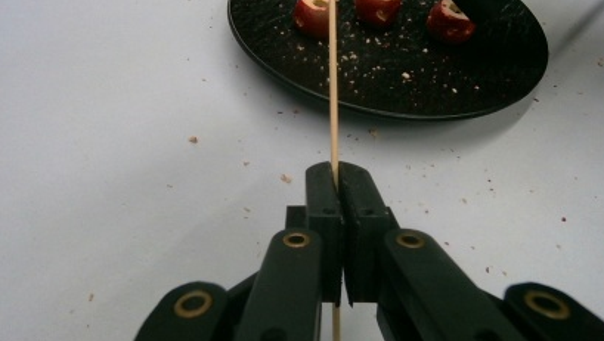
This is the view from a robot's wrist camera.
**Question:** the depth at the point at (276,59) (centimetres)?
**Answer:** Somewhere near 18.0 cm.

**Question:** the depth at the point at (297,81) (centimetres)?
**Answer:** Somewhere near 16.7 cm.

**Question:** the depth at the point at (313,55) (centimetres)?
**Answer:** Somewhere near 19.8 cm.

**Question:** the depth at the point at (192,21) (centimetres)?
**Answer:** Somewhere near 23.1 cm.

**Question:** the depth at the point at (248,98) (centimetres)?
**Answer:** Somewhere near 19.0 cm.

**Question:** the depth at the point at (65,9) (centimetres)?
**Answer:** Somewhere near 23.1 cm.

